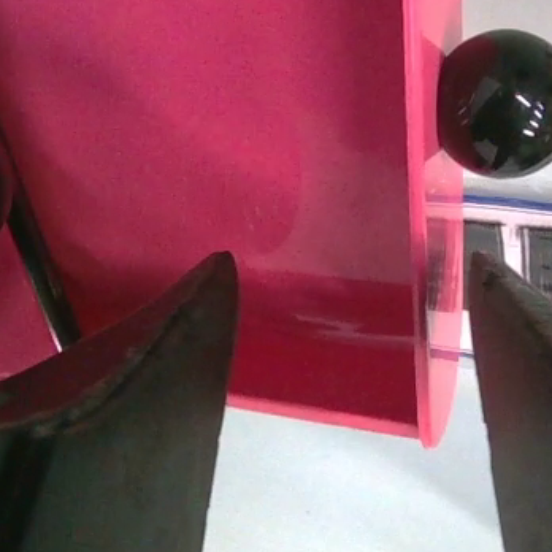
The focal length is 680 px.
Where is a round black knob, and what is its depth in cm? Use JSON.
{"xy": [506, 108], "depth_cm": 13.3}
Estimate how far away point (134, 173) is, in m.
0.192
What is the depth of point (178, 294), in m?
0.115
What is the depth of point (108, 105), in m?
0.184
